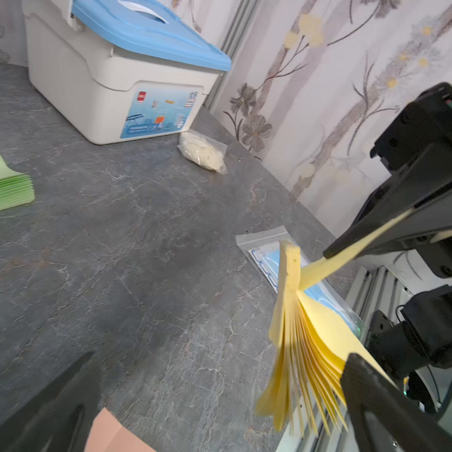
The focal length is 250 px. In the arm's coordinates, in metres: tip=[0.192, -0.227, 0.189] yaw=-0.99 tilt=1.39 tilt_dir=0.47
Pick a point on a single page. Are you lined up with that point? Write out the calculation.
Single page: pixel (344, 254)
Spot straight below the gripper: below the picture
Offset right in the picture ~ 0.068 m
Offset up in the picture ~ 0.062 m
Picture right, in the arm's axes = (cos(yaw), sin(yaw)) = (cos(-0.99), sin(-0.99)) = (0.549, -0.836)
Picture up, in the arm's axes = (-sin(yaw), cos(yaw)) = (0.836, 0.549)
Move = offset right * picture right + offset up * picture up = 0.068 * (0.549, -0.836) + 0.062 * (0.836, 0.549) = (0.089, -0.023) m
New position = tip + move = (0.192, -0.227) + (0.089, -0.023) = (0.281, -0.250) m
Length of the move = sqrt(0.089**2 + (-0.023)**2) = 0.092 m
Lined up (within 0.02 m)? 0.092 >= 0.02, so no
